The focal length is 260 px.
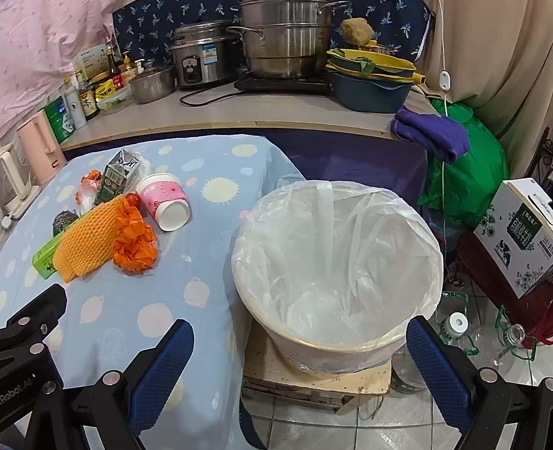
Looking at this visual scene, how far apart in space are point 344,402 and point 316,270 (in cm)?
40.5

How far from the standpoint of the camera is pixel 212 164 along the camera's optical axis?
1.620ft

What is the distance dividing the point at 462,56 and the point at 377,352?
3.139 feet

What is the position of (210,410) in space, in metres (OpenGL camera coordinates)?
(-0.070, -0.179, -0.205)

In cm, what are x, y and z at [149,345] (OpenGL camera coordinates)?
(-14.8, -13.2, -25.2)

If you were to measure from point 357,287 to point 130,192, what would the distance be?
430 mm

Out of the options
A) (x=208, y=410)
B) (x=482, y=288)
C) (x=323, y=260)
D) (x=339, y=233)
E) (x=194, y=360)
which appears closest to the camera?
(x=208, y=410)

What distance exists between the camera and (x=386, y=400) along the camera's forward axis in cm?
73.2

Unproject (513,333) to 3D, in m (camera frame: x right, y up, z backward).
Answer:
(0.628, -0.275, -0.439)

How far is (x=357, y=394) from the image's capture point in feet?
1.274

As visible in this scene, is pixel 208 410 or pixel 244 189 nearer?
pixel 208 410

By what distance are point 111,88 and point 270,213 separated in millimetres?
1097

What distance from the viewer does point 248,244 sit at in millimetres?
309

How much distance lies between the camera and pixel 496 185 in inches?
22.29

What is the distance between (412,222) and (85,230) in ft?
1.496

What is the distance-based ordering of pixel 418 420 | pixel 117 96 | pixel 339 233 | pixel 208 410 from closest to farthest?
pixel 208 410, pixel 339 233, pixel 418 420, pixel 117 96

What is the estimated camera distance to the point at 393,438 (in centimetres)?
62.1

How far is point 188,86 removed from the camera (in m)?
0.827

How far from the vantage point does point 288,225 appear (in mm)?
396

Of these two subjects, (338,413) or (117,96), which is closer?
(338,413)

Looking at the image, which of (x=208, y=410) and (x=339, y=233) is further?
(x=339, y=233)

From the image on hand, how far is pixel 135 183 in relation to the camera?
0.381m

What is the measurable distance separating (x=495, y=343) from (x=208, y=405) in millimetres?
792
